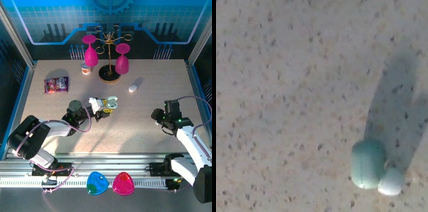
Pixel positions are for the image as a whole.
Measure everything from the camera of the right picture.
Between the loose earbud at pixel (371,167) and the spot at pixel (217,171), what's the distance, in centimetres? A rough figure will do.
Around 9 centimetres, point to point.

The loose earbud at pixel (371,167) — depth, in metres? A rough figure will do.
Roughly 0.16 metres.

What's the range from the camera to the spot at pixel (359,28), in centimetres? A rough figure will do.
Roughly 18 centimetres.

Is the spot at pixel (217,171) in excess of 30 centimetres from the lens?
no

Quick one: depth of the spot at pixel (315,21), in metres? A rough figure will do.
0.18 metres, roughly.

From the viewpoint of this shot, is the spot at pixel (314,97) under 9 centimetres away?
no

